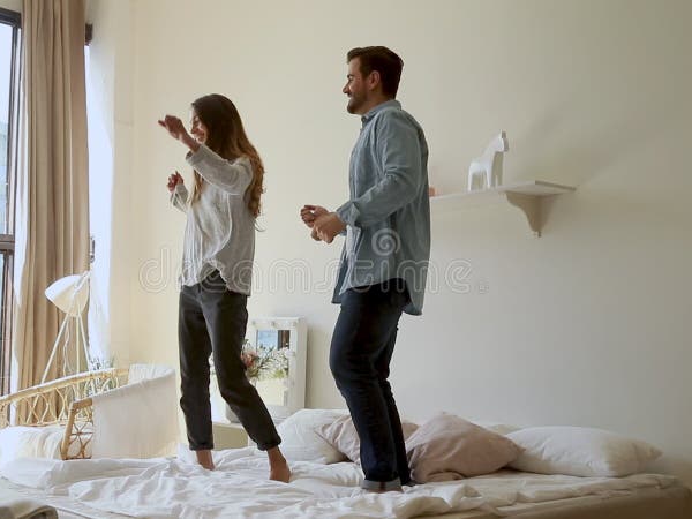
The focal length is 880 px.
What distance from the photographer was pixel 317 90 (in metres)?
4.12

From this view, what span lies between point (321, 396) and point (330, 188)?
938 millimetres

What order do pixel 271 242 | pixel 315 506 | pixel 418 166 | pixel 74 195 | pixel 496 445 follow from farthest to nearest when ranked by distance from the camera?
pixel 74 195 → pixel 271 242 → pixel 496 445 → pixel 418 166 → pixel 315 506

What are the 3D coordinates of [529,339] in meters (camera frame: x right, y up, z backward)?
(0.65, -0.29, -3.16)

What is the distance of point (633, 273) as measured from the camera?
9.47 ft

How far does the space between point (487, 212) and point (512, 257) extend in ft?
0.70

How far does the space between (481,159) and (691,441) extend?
1175 mm

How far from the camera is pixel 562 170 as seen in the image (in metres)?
3.10

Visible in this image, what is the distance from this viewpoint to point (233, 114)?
8.58 ft

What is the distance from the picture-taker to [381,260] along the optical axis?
2225mm

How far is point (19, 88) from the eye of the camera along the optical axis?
515 centimetres

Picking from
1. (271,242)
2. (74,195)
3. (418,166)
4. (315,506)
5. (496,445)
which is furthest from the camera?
(74,195)

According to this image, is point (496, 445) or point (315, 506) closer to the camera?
point (315, 506)

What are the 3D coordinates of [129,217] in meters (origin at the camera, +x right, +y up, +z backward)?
(-1.29, 0.25, -5.21)

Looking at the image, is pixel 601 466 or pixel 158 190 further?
pixel 158 190

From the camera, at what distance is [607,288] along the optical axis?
9.69 ft

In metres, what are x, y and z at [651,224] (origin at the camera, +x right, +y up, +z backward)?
(0.98, 0.11, -2.86)

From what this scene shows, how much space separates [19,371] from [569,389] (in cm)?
316

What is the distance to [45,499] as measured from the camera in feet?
6.81

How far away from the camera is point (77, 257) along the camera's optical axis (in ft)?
16.8

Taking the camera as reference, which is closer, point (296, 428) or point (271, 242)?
point (296, 428)

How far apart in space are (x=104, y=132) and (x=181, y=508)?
3756 mm

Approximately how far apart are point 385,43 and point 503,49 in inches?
25.4
